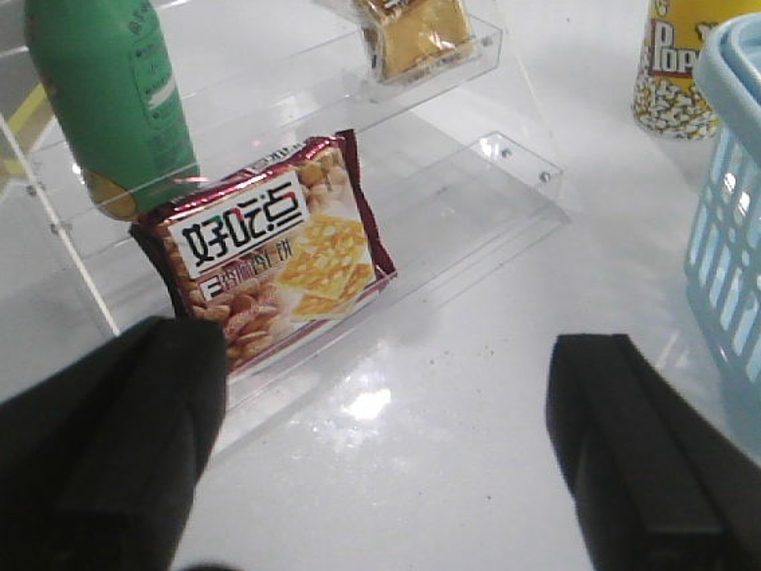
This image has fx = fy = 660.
Q1. Hey, how wide's the red snack pack (centimetres)? Return JSON.
A1. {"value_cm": 13.9}

